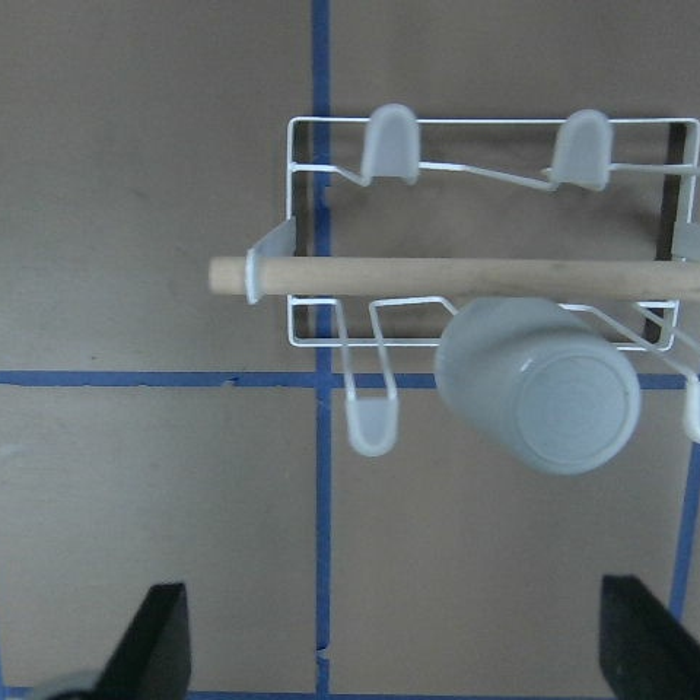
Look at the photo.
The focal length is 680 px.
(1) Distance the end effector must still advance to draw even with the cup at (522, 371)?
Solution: 10.7 centimetres
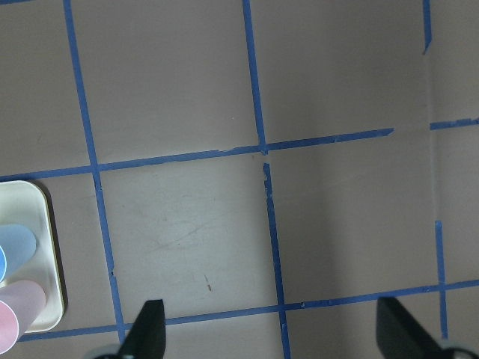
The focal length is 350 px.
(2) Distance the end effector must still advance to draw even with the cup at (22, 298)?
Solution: 28.7 centimetres
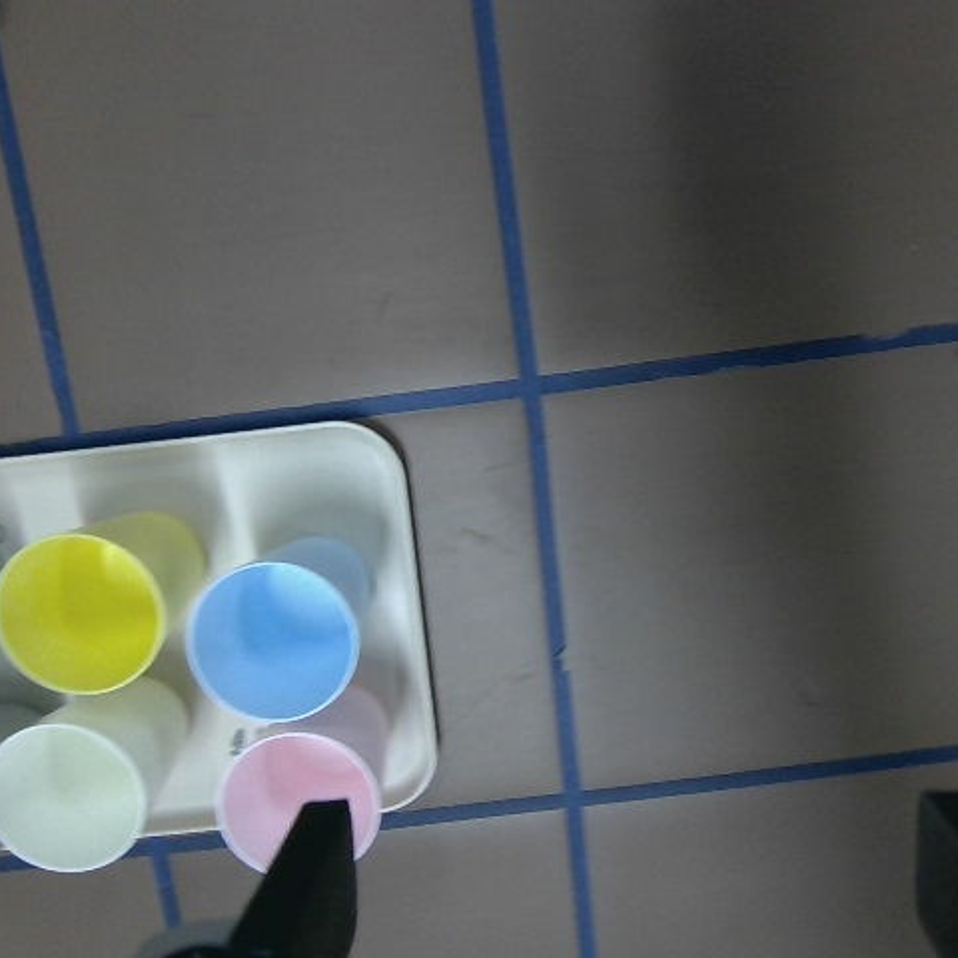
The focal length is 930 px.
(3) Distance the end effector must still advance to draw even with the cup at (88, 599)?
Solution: 26.6 centimetres
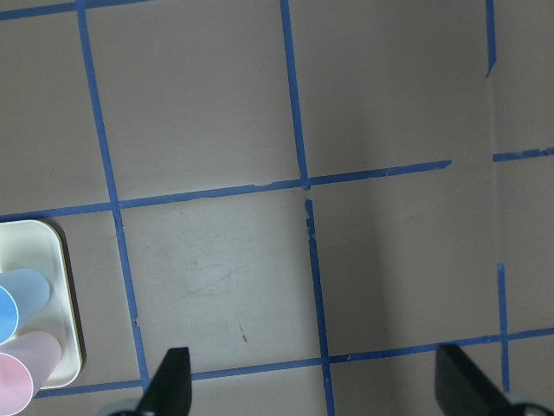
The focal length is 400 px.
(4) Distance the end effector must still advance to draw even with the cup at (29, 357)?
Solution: 28.8 centimetres
